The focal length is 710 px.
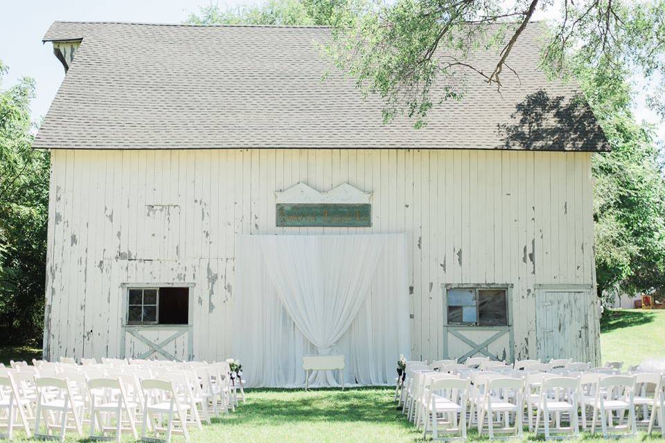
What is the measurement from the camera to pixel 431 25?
1462cm

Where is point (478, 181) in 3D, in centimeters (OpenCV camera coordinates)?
(354, -98, 1734)

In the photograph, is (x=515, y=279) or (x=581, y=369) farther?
(x=515, y=279)

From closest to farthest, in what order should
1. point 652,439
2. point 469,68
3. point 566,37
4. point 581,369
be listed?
point 652,439 < point 581,369 < point 566,37 < point 469,68

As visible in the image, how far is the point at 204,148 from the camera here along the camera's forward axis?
16891 mm

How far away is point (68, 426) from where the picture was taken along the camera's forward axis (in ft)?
34.5

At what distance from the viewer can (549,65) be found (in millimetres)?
17312

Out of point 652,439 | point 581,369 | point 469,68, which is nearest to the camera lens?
point 652,439

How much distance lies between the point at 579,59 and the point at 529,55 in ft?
11.1

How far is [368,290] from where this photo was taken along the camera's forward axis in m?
16.9

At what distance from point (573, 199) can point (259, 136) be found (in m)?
7.78

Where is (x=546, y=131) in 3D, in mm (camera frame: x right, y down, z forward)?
(5200, -2183, 17391)

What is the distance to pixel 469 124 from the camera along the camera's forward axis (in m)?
17.8

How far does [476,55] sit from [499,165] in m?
4.47

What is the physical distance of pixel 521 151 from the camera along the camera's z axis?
17.4 metres

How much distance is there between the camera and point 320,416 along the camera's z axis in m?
12.3

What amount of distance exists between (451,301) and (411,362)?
12.6 feet

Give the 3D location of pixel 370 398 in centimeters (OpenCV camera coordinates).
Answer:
(77, 360, 1454)

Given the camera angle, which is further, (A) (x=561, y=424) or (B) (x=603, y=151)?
(B) (x=603, y=151)

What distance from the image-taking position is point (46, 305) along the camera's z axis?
16.8 meters

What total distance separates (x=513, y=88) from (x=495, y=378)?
37.1ft

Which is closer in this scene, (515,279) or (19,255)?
(515,279)

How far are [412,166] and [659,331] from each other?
19.3 meters
